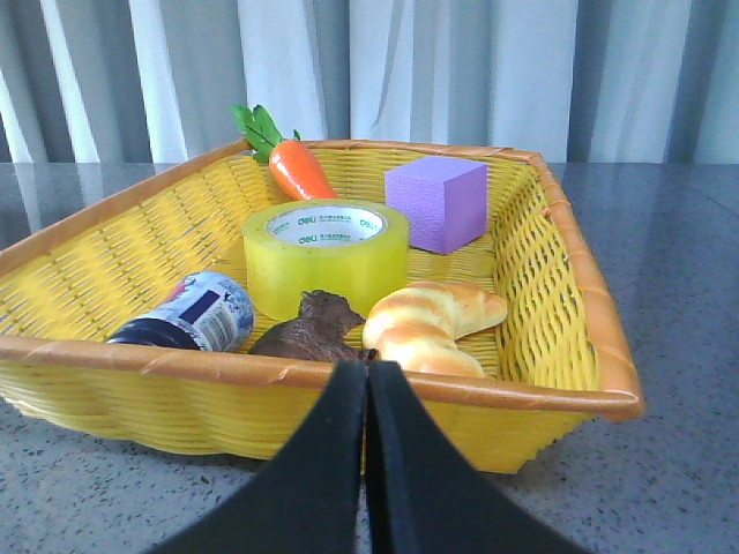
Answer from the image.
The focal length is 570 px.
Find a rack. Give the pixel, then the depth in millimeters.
No rack in view, so I can't say.
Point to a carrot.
(295, 162)
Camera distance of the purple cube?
430 mm
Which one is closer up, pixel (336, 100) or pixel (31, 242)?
pixel (31, 242)
